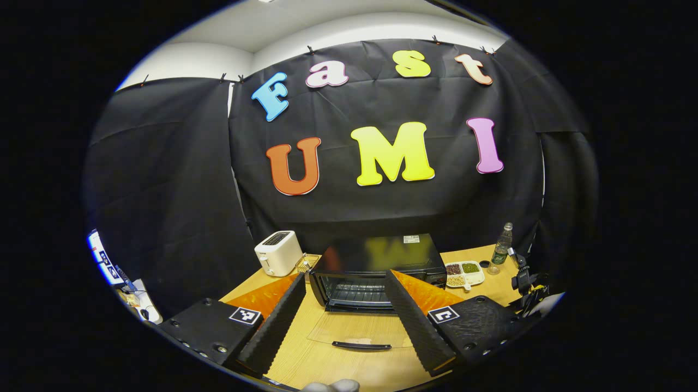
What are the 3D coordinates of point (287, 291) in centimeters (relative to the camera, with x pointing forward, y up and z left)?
(10.4, -7.4, 4.3)

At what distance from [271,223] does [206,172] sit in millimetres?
489

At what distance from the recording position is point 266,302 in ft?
0.278

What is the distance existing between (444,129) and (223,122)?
1157 millimetres

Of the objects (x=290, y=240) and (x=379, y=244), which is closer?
(x=379, y=244)

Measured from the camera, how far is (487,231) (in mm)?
618

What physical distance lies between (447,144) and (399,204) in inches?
13.96

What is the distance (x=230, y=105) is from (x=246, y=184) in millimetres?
622

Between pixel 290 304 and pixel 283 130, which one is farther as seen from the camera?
pixel 283 130

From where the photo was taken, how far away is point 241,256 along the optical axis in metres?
0.826

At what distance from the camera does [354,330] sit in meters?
0.330

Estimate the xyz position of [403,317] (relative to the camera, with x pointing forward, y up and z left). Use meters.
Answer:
(0.087, -0.090, -0.038)

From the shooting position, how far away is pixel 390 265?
360 millimetres

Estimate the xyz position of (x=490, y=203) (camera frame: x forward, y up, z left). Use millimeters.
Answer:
(587, -20, -647)

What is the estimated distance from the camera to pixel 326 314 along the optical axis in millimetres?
403

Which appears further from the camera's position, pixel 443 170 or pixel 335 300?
pixel 443 170

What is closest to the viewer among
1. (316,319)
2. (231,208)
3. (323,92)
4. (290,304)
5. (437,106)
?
(290,304)

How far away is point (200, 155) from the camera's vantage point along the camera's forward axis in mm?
643

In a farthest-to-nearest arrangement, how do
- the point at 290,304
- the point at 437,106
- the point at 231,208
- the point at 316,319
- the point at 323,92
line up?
1. the point at 231,208
2. the point at 323,92
3. the point at 437,106
4. the point at 316,319
5. the point at 290,304

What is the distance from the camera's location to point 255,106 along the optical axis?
29.55 inches

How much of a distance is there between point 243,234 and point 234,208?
6.99 inches

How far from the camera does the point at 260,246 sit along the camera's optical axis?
0.591 meters

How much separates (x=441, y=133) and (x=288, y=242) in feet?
2.665
